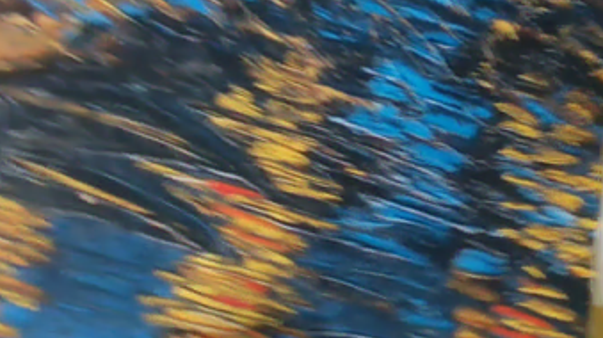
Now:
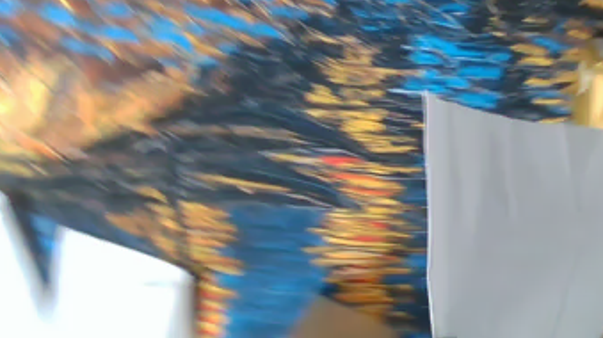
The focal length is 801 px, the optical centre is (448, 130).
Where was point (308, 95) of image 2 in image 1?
[220, 96]
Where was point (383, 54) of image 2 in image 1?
[336, 70]
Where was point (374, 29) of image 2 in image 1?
[334, 37]
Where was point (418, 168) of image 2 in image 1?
[334, 224]
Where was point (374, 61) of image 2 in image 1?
[322, 76]
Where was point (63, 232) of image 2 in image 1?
out of view
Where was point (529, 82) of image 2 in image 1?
[504, 152]
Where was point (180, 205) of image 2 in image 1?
out of view
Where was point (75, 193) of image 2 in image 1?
out of view
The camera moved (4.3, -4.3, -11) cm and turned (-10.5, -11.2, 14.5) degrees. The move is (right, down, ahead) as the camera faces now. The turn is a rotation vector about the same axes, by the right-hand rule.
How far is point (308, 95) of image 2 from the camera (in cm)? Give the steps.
Same point in image 1: (220, 96)
Lens distortion: small
Without the rotation = (220, 96) rotated by (10.5, 11.2, -14.5) degrees = (359, -10)
Shift in y = -10 - 95 = -105 px
Pixels from centre = -10 - 130 = -140 px
Depth = (focal length · move down - pixels from centre · move ahead) / shift = (801 · (-4.3) - (-140) · (-11)) / (-105) = (-3444.3 - 1540) / (-105) = -4984.3 / (-105) = 47.5 cm
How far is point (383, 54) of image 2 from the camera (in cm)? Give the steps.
Same point in image 1: (336, 70)
Lens distortion: small
Without the rotation = (336, 70) rotated by (10.5, 11.2, -14.5) degrees = (461, -68)
Shift in y = -68 - 54 = -122 px
Pixels from centre = -68 - 130 = -198 px
Depth = (focal length · move down - pixels from centre · move ahead) / shift = (801 · (-4.3) - (-198) · (-11)) / (-122) = (-3444.3 - 2178) / (-122) = -5622.3 / (-122) = 46.1 cm
